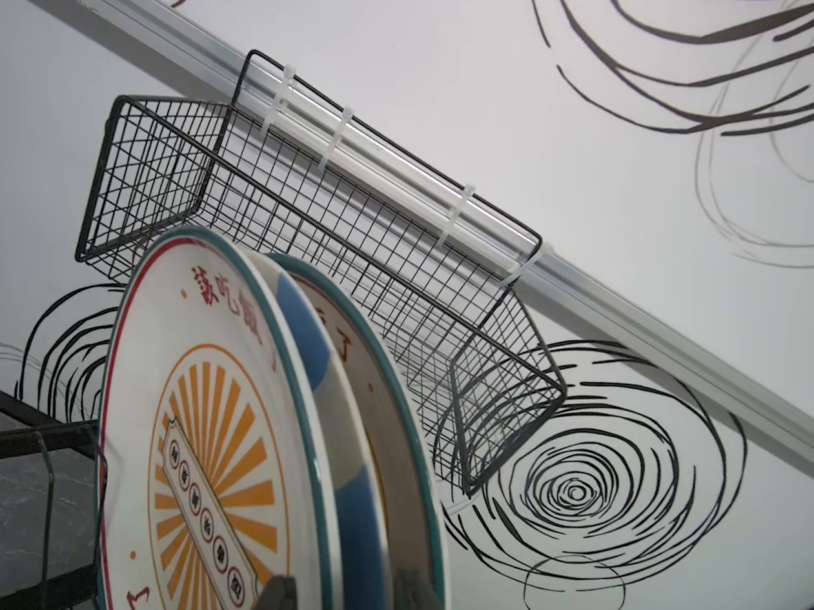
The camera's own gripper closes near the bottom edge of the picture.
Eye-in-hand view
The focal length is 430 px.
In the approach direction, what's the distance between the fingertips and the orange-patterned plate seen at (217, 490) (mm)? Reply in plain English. The remaining forward travel before the fingers are even with the orange-patterned plate seen at (217, 490) is 66 mm.
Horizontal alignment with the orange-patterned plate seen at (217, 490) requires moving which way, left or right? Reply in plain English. The orange-patterned plate seen at (217, 490) lies to the gripper's left.
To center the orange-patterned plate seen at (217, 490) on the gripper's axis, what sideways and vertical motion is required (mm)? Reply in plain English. The sideways and vertical offset from the gripper's axis to the orange-patterned plate seen at (217, 490) is 47 mm left and 36 mm down.
